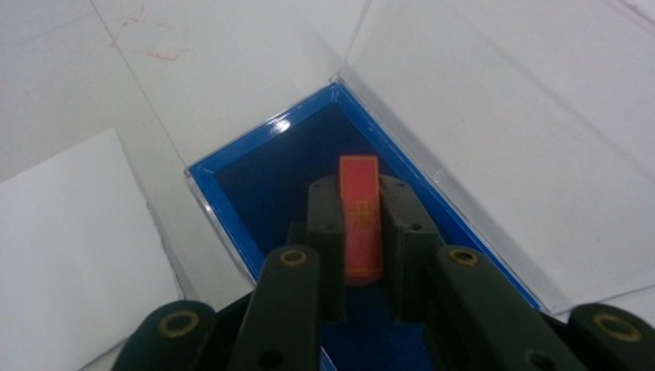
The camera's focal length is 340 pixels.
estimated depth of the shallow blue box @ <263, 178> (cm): 14.7
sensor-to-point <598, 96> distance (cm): 17.8
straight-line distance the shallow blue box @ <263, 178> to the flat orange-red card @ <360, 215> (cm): 6.7
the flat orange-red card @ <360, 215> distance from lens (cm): 9.1
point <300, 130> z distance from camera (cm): 15.5
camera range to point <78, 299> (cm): 14.2
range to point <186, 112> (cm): 17.9
